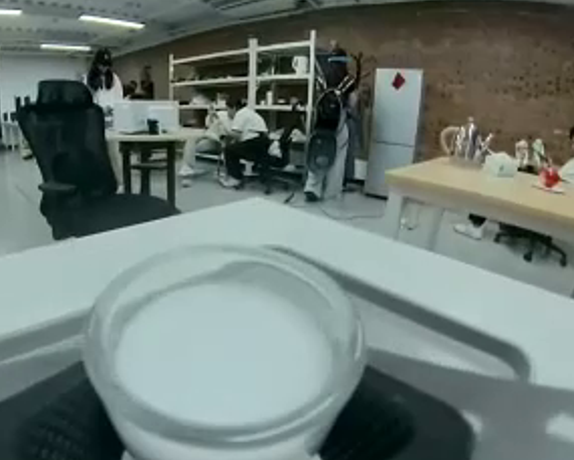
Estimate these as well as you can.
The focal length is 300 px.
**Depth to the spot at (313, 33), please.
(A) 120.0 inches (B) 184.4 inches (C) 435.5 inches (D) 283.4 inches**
A

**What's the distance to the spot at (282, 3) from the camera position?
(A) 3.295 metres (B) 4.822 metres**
A

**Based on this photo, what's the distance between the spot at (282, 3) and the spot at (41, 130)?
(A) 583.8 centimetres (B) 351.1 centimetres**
B

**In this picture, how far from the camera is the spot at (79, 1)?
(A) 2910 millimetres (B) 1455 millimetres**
A

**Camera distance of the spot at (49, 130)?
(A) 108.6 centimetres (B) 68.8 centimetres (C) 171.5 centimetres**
A

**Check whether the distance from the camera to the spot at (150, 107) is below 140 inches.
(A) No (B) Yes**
B

